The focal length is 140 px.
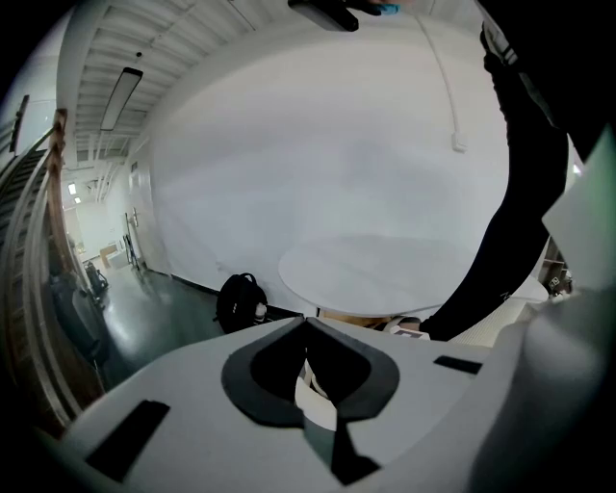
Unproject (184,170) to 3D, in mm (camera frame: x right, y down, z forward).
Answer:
(-1063, -667, 940)

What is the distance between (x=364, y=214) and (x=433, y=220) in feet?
1.27

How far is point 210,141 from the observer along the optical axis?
2.599ft

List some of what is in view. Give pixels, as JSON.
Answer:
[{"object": "round white desk", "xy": [385, 271]}]

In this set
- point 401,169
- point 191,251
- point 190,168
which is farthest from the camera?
point 191,251

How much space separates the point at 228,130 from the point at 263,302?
48.65 inches

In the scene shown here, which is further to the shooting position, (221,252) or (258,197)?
(221,252)

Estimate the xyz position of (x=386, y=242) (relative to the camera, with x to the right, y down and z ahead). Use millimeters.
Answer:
(354, -26, 603)

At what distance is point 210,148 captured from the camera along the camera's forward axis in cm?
81.4

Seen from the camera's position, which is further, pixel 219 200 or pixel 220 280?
pixel 220 280

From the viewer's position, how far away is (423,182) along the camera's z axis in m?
0.58

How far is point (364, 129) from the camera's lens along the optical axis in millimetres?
573

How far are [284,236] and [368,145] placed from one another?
2.267 ft

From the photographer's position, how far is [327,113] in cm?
58.5

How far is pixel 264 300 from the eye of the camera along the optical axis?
101.3cm

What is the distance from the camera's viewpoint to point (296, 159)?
0.72 metres

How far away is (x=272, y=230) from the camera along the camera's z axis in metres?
0.91

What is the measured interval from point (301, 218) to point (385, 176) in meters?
0.50
